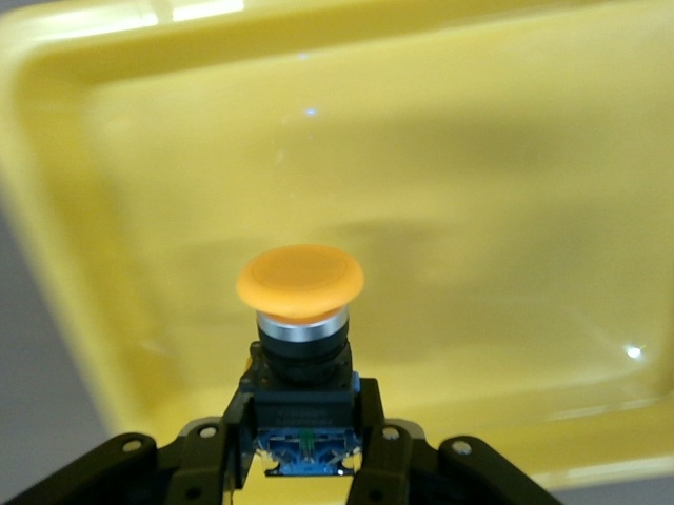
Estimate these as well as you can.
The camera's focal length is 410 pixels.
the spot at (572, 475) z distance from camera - 23 centimeters.
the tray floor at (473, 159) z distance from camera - 19 centimeters.
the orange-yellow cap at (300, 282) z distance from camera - 12 centimeters.
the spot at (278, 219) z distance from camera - 19 centimeters.
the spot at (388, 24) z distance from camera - 16 centimeters.
